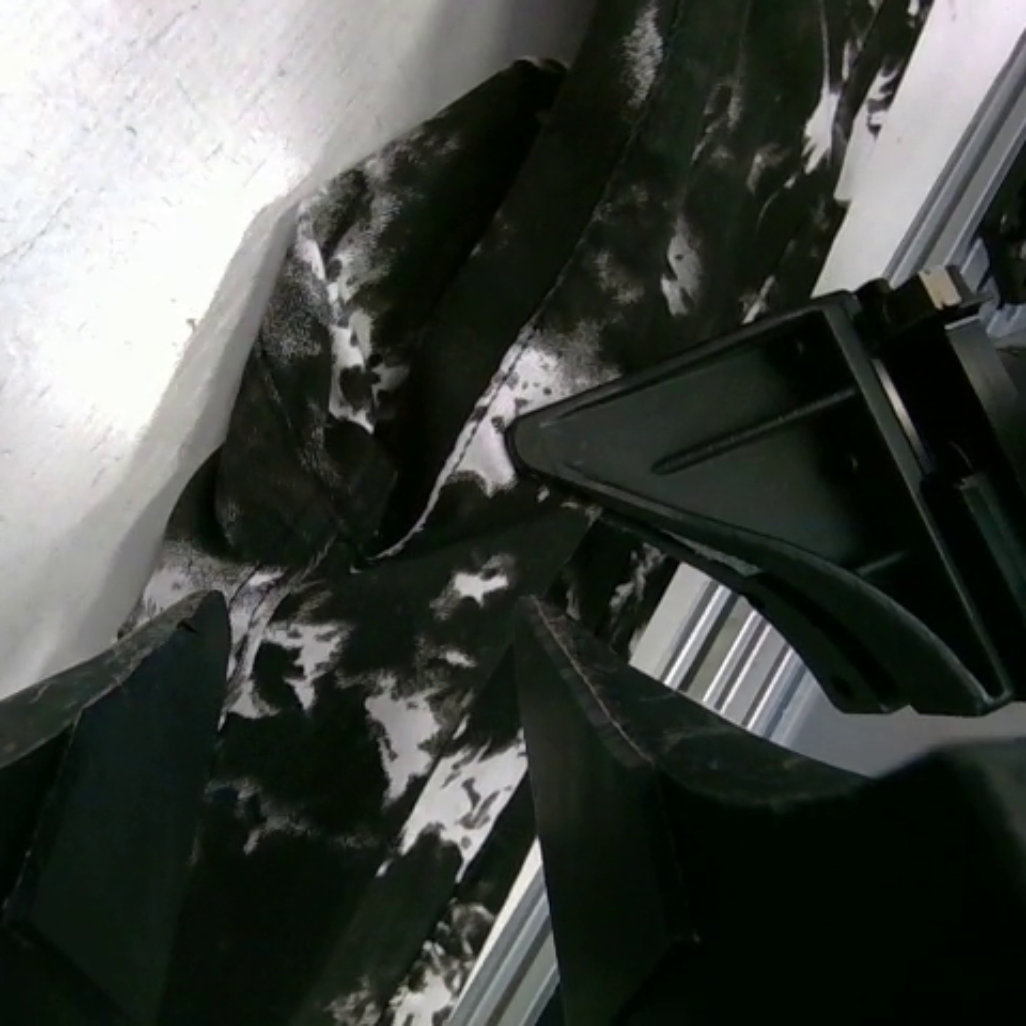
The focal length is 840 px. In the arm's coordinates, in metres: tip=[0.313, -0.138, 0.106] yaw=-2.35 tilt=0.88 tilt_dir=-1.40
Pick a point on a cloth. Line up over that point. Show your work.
Cloth: at (582, 223)
Where the gripper would land: (235, 550)
Offset right in the picture: about 0.071 m
Offset up in the picture: about 0.075 m
Picture right, in the arm's axes = (cos(yaw), sin(yaw)) = (cos(-2.35), sin(-2.35)) = (-0.703, -0.711)
Picture up, in the arm's axes = (-sin(yaw), cos(yaw)) = (0.711, -0.703)
Move = offset right * picture right + offset up * picture up = 0.071 * (-0.703, -0.711) + 0.075 * (0.711, -0.703) = (0.003, -0.103) m
New position = tip + move = (0.313, -0.138) + (0.003, -0.103) = (0.316, -0.241) m
Length of the move = sqrt(0.003^2 + (-0.103)^2) = 0.103 m
Lined up to begin with (within 0.02 m)? 0.103 >= 0.02, so no
